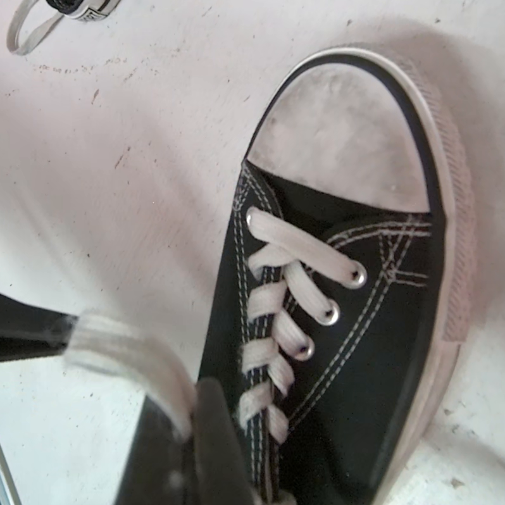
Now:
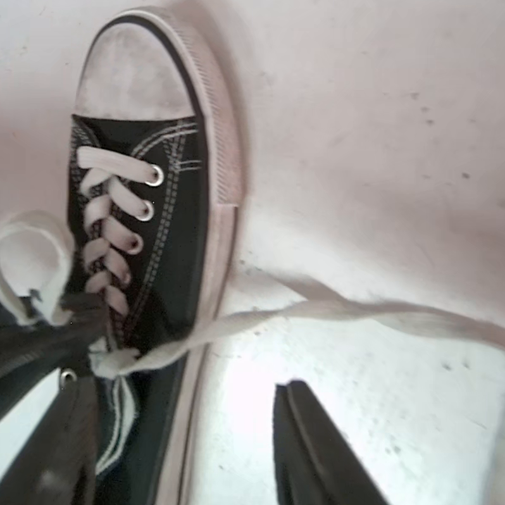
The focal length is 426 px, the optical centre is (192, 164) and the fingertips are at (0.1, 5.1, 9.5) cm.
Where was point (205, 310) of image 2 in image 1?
[394, 472]
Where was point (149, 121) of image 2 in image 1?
[363, 204]
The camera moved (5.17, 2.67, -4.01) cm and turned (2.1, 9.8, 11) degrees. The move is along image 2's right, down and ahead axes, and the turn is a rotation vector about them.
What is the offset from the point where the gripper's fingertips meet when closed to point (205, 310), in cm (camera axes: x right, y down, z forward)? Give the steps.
In image 1: (394, 472)
Lens distortion: small
With the camera's turn undone = (394, 472) rotated by (-2.1, -9.8, -11) degrees = (367, 437)
Disparity in x = 367 - 205 = 162 px
Pixels from centre = 367 - 192 = 175 px
Depth = (focal length × move right - pixels from centre × move ahead) / disparity = (426 × 5.17 - 175 × (-4.01)) / 162 = (2202.42 - (-701.75)) / 162 = 2904.17 / 162 = 17.9 cm
Right of the camera ≈ 0.6 cm
Down from the camera ≈ 5.7 cm
From the fingertips = (right, down, depth) - fingertips = (0.6, 5.7, 17.9) - (0.1, 5.1, 9.5) = (0.5, 0.6, 8.4) cm
Between the fingers? no
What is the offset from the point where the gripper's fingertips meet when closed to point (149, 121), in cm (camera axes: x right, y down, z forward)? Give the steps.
In image 1: (363, 204)
Lens distortion: small
With the camera's turn undone = (363, 204) rotated by (-2.1, -9.8, -11) degrees = (289, 192)
Disparity in x = 289 - 149 = 140 px
Pixels from centre = 289 - 192 = 97 px
Depth = (focal length × move right - pixels from centre × move ahead) / disparity = (426 × 5.17 - 97 × (-4.01)) / 140 = (2202.42 - (-388.97)) / 140 = 2591.39 / 140 = 18.5 cm
Right of the camera = (x - centre x) × depth / focal length = (149 - 192) × 18.5 / 426 = -1.9 cm
Down from the camera = (y - centre y) × depth / focal length = (121 - 164) × 18.5 / 426 = -1.9 cm
From the fingertips = (right, down, depth) - fingertips = (-1.9, -1.9, 18.5) - (0.1, 5.1, 9.5) = (-2.0, -7.0, 9.0) cm
Between the fingers? no
